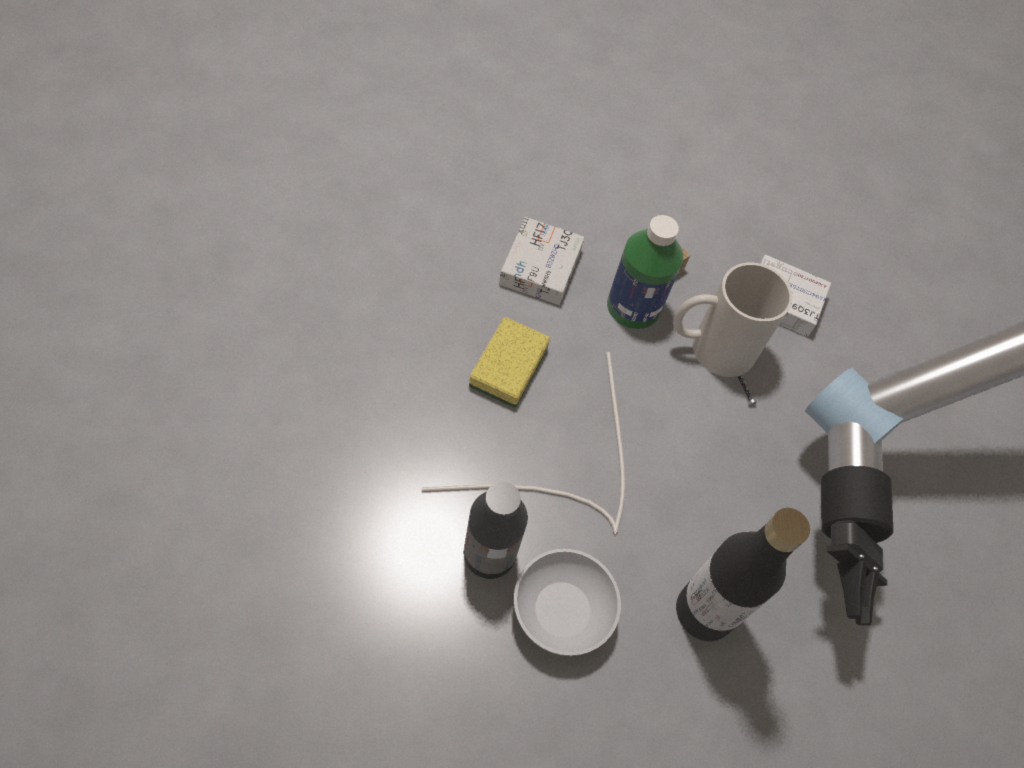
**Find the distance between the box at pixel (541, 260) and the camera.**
Measured from the camera, the box at pixel (541, 260) is 107.1 centimetres away.

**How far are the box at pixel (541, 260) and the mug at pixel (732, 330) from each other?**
The mug at pixel (732, 330) lies at a distance from the box at pixel (541, 260) of about 23.5 centimetres.

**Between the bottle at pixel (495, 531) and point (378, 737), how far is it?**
The 3D distance between point (378, 737) and the bottle at pixel (495, 531) comes to 21.2 centimetres.

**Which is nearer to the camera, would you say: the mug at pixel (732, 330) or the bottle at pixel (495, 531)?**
Between the mug at pixel (732, 330) and the bottle at pixel (495, 531), the lens is nearest to the bottle.

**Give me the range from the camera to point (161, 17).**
The depth of point (161, 17) is 123.9 centimetres.

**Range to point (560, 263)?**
The scene depth at point (560, 263) is 107.1 centimetres.

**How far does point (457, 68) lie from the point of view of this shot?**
The distance between the camera and point (457, 68) comes out to 125.0 centimetres.

